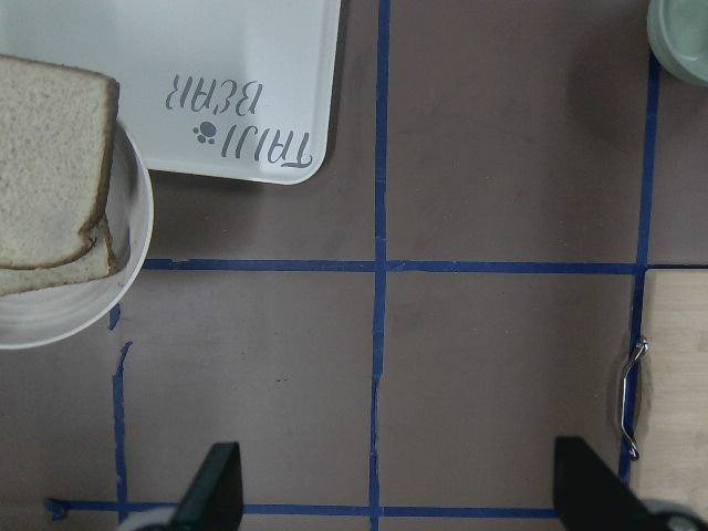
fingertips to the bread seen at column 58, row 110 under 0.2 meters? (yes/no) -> no
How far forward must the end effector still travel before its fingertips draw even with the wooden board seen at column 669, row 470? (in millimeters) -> 302 millimeters forward.
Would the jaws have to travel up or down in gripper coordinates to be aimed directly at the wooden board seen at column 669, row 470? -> It's down in the gripper's frame.
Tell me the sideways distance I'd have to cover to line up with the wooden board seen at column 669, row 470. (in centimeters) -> Estimate: 28.0 centimeters to the right.
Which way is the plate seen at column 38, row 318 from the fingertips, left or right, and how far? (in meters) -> It's 0.233 meters to the left.
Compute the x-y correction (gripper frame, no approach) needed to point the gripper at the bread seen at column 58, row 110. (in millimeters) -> Go 190 millimeters to the left and 137 millimeters up.
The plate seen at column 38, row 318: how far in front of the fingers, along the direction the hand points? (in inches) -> 7.7 inches ahead.
